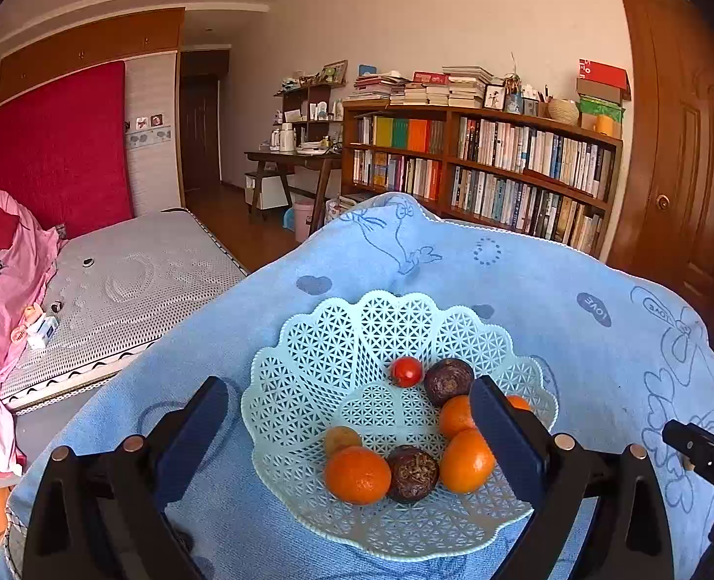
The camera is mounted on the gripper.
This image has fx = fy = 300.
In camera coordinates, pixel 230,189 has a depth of 166 in.
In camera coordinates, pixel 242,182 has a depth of 162 in.
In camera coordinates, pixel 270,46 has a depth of 103 in.
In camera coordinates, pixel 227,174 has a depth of 180 in.
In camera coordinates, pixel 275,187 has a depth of 113 in.
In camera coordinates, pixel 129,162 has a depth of 92 in.
